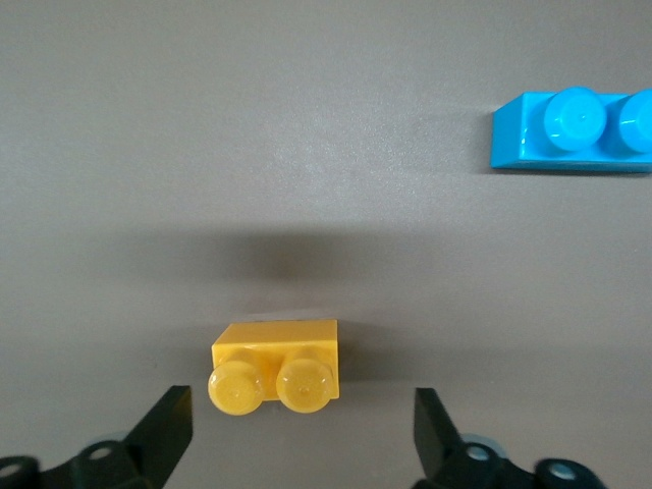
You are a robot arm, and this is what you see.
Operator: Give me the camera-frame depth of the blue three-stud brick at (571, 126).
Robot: 16.4 centimeters.
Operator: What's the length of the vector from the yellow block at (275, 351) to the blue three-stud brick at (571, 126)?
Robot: 16.7 centimeters.
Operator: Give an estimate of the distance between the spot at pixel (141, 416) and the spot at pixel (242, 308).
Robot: 9.2 centimeters.
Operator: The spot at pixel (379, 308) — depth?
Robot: 22.4 centimeters.
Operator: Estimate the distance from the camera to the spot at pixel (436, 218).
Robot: 21.7 centimeters.
